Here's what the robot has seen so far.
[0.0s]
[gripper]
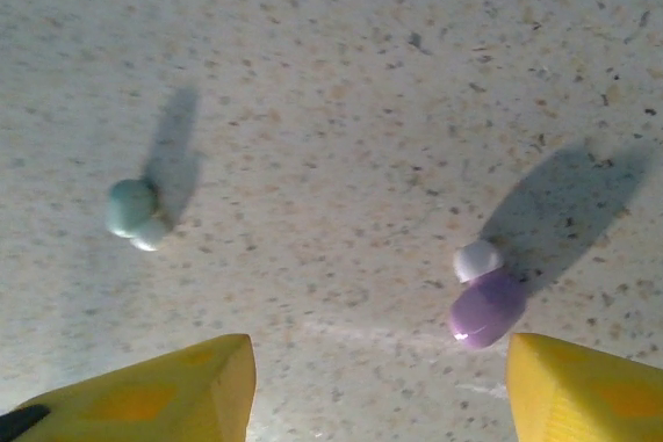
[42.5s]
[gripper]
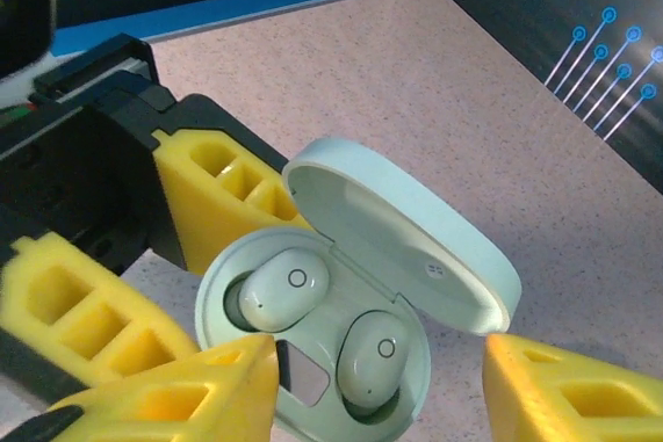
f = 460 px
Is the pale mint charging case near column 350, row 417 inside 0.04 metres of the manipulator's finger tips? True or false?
true
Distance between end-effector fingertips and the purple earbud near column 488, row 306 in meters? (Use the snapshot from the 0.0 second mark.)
0.034 metres
